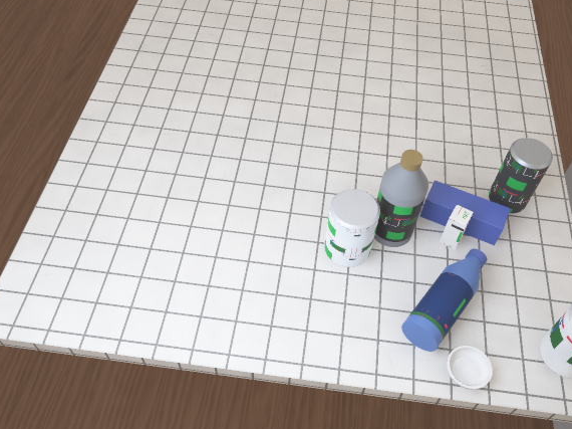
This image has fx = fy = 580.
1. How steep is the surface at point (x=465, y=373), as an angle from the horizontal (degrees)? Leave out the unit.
0
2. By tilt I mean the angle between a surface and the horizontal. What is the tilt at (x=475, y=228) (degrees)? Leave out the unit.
90
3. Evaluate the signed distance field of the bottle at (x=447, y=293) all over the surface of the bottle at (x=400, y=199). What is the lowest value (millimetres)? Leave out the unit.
79
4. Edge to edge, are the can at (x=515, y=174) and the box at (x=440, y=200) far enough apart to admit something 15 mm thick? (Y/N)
Y.
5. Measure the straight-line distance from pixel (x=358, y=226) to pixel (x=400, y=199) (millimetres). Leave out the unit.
75
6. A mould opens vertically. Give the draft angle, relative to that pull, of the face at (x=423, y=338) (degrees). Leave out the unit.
0
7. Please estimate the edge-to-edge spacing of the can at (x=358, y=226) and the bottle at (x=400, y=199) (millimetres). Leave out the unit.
13
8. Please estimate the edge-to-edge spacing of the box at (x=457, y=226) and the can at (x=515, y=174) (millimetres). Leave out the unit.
90
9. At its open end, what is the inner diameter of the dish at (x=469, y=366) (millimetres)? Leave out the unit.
57
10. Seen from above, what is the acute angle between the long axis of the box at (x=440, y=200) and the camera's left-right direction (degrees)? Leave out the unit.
27
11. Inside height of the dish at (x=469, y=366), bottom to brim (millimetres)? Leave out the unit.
14
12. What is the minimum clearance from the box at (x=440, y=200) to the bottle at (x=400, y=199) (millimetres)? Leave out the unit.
23
